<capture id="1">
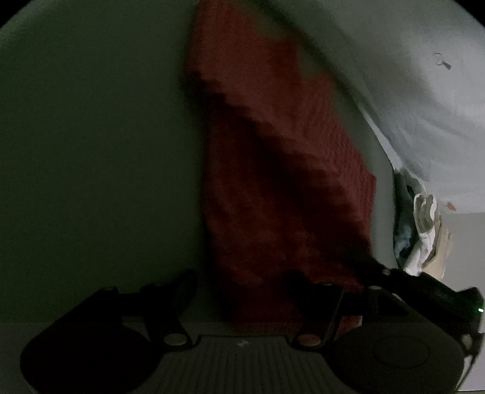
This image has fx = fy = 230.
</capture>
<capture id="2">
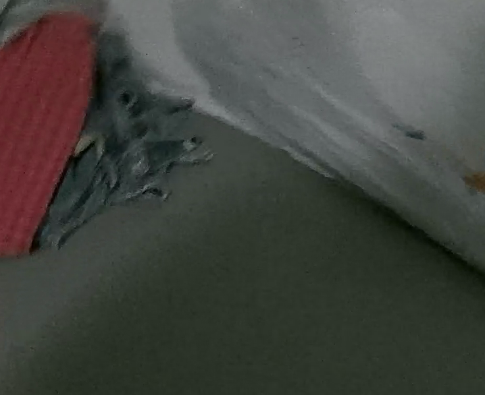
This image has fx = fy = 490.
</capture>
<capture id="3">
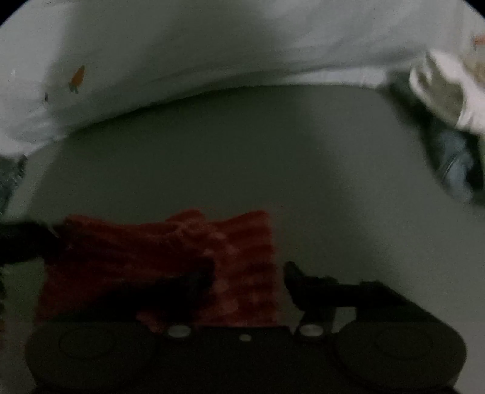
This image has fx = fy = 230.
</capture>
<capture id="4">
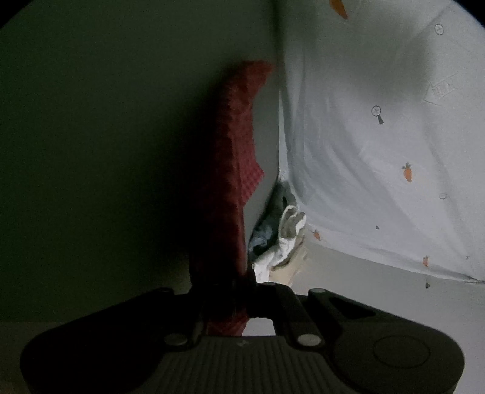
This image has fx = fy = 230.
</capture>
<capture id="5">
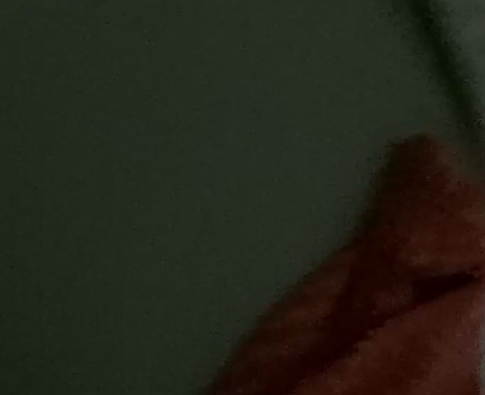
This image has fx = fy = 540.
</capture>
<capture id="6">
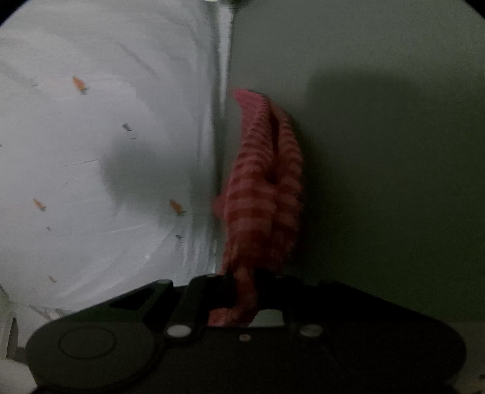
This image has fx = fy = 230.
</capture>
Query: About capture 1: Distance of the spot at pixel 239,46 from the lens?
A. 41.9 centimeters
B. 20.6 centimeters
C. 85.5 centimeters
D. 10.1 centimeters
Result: B. 20.6 centimeters
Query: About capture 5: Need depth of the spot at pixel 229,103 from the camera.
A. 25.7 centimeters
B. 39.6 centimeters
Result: A. 25.7 centimeters
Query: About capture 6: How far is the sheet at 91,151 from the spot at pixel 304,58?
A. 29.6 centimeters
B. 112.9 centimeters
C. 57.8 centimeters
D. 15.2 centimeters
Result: C. 57.8 centimeters
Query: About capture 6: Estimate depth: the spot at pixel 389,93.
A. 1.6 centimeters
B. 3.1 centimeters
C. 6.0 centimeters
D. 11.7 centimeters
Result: D. 11.7 centimeters
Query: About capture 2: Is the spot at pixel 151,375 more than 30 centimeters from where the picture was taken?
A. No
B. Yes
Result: B. Yes
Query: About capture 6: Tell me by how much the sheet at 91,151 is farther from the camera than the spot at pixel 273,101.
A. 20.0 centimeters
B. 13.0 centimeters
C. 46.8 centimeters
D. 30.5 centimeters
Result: A. 20.0 centimeters
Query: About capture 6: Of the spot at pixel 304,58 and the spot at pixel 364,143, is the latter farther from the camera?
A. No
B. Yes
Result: A. No
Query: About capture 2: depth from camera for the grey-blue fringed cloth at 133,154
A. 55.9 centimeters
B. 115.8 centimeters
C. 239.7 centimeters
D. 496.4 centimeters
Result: A. 55.9 centimeters
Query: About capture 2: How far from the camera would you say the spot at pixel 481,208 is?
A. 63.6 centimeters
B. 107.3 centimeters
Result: A. 63.6 centimeters
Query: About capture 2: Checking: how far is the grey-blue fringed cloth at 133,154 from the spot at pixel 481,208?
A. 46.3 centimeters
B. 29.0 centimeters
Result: A. 46.3 centimeters
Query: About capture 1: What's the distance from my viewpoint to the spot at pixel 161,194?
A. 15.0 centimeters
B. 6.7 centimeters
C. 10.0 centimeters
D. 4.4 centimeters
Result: A. 15.0 centimeters
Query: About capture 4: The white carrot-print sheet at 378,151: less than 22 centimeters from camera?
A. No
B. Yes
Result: A. No
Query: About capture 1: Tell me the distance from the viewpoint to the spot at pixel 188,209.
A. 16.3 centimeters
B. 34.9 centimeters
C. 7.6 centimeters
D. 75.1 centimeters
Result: A. 16.3 centimeters
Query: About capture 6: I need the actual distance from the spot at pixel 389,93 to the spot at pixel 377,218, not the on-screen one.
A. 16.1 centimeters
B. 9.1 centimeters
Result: B. 9.1 centimeters
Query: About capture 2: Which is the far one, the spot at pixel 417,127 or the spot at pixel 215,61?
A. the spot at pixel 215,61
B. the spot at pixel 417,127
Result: A. the spot at pixel 215,61
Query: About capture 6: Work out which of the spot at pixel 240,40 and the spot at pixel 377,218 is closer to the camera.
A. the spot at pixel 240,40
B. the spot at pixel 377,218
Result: B. the spot at pixel 377,218
